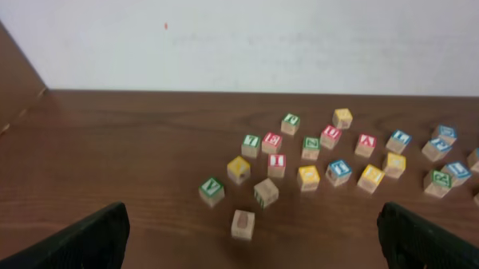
Give the vertical distance between the gripper's pointing direction and the block seen at (243, 225) in the hand-mounted camera view. In cm, please.

down: 22.7

Does the cube seen at (266, 189) lie closer than 52 centimetres to the tips of the claw? (yes/no)

Yes.

Am I to the right of the block seen at (243, 225), meaning I should slide left? (yes/no)

Yes.

